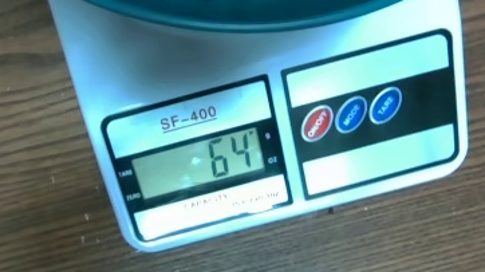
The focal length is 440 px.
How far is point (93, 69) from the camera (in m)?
0.17
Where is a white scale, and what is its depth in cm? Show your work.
Location: (255, 127)
Opposite edges: (85, 118), (465, 111)
Size in pixels = √((465 − 85)² + (118 − 111)²) = 380 px
Real size ≈ 15.5 cm
Distance = focal length × real size ÷ size in pixels = 440 × 15.5 ÷ 380 = 17.9 cm
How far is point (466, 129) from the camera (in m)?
0.18
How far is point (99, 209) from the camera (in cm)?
19.9
